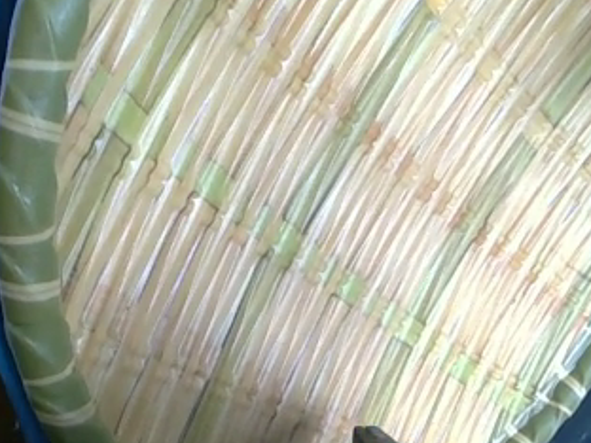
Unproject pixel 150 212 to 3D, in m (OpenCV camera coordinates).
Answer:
(-0.023, -0.001, 0.117)

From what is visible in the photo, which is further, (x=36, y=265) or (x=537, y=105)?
(x=537, y=105)

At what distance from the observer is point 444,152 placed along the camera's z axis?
164 mm

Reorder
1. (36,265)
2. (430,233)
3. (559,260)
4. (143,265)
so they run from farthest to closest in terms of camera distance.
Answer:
(559,260) > (430,233) > (143,265) > (36,265)

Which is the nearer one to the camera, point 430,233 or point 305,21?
point 305,21

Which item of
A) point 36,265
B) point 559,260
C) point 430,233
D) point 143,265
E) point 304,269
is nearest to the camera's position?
point 36,265

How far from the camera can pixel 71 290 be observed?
0.108 meters

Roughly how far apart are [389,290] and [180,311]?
5.5 cm

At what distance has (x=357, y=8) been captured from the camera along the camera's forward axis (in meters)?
0.137

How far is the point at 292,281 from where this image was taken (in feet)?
0.476

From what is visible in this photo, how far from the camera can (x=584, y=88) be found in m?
0.178

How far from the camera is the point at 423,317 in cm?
17.1

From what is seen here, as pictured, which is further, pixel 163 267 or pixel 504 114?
pixel 504 114

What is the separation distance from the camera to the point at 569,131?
0.594ft

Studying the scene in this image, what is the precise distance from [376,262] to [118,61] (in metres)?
0.075

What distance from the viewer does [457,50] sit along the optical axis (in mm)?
156

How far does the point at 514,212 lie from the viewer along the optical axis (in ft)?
0.592

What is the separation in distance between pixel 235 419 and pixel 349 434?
0.034 meters

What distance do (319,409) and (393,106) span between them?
2.52 inches

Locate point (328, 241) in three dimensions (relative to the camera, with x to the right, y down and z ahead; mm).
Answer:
(6, 4, 150)

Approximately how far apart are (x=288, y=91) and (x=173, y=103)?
0.083 ft

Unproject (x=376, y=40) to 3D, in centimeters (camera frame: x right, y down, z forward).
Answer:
(1.5, -3.3, 14.2)

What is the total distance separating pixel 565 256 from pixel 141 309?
0.119 metres
